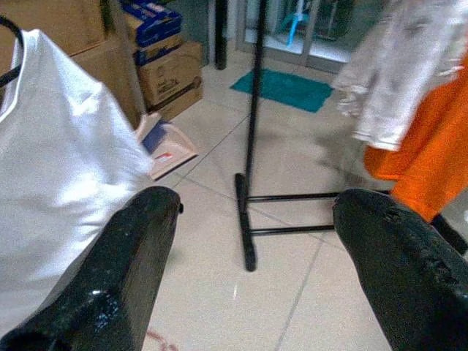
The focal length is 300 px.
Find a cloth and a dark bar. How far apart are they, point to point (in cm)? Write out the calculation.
Cloth: at (410, 54), depth ≈ 59.0 cm
Dark bar: at (262, 232), depth ≈ 92.6 cm
Gap across the image ≈ 50.3 cm
Depth gap = 92.6 - 59.0 = 33.6 cm
Straight-line distance = √(gap across the image² + depth gap²) = √(50.3² + 33.6²) = 60.5 cm
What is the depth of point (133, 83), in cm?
108.4
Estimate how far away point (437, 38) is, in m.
0.551
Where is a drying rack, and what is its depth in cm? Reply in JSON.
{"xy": [244, 197], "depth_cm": 89.6}
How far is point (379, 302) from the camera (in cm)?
7.8
